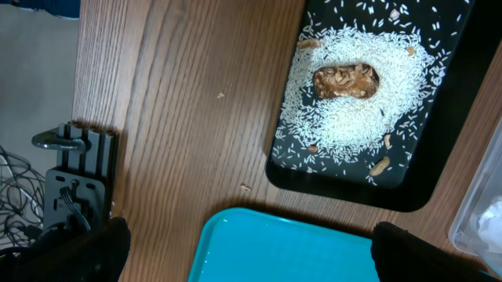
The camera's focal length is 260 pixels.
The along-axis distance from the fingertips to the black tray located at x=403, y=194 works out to 17.7 cm.
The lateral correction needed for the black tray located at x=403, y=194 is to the right.
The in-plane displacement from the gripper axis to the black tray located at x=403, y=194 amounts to 18.4 cm right and 12.0 cm down.
